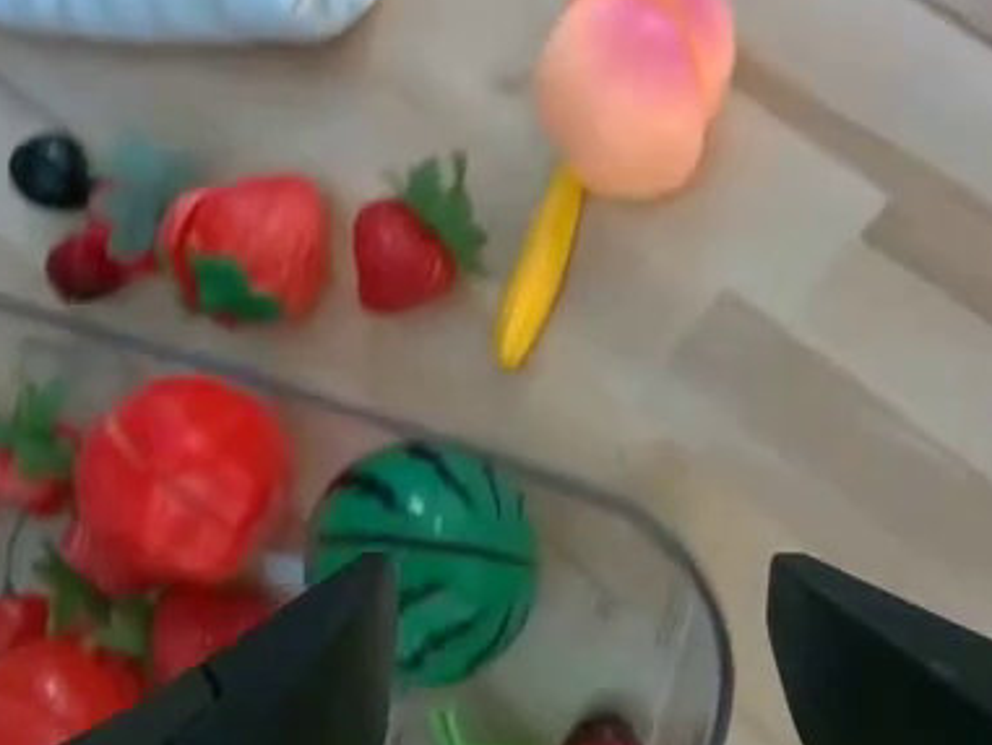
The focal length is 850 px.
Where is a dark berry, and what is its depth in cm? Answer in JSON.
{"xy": [48, 170], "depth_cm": 27.3}
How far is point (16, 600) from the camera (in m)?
0.275
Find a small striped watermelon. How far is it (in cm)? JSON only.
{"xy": [433, 553], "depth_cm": 19.6}
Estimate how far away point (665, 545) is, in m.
0.242
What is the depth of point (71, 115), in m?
0.292
